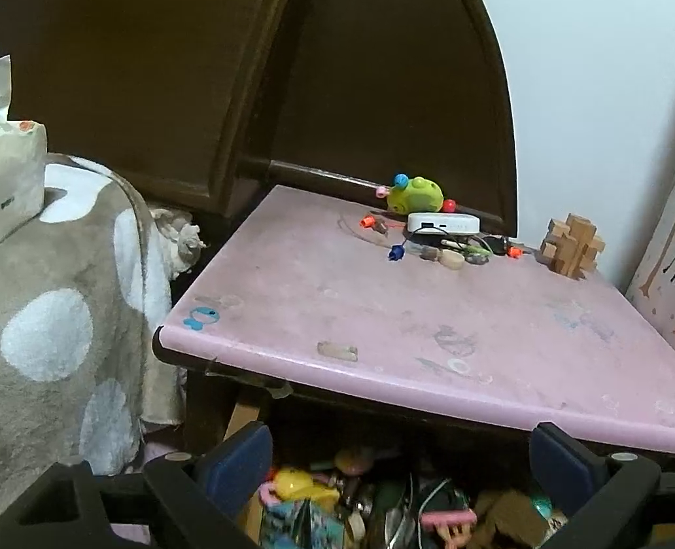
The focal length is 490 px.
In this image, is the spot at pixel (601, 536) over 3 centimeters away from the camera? yes
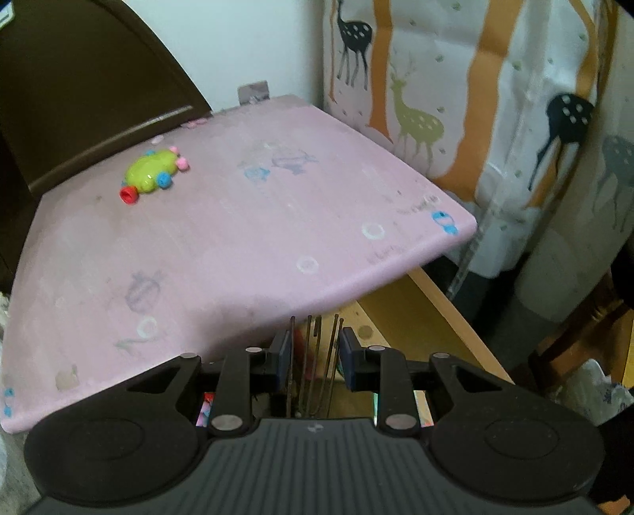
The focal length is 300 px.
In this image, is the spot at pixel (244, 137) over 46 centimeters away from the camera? no
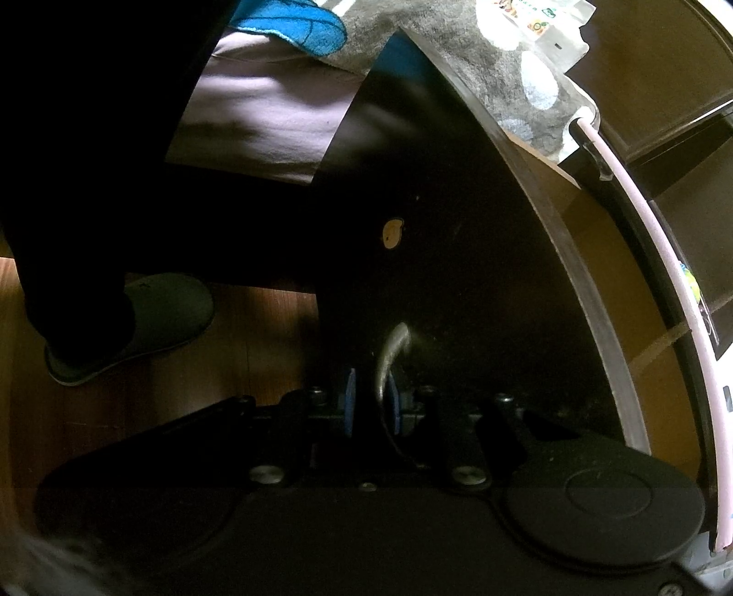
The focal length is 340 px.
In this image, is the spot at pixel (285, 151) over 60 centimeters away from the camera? no
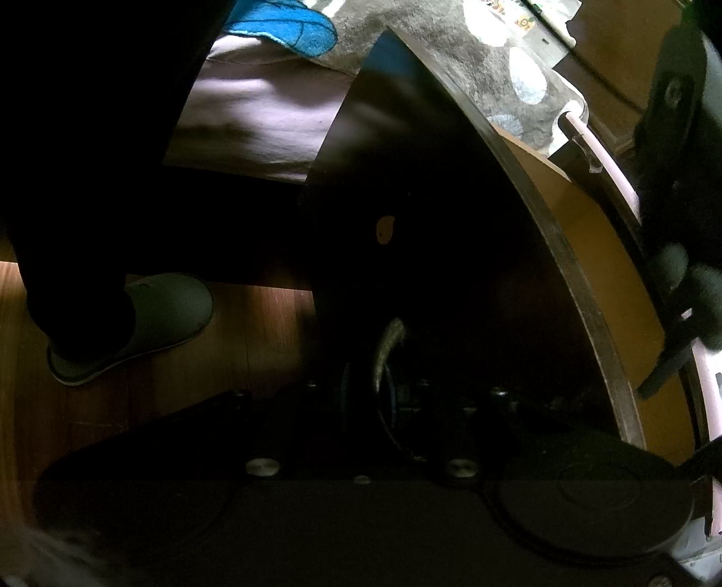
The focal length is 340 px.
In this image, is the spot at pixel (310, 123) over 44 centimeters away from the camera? no
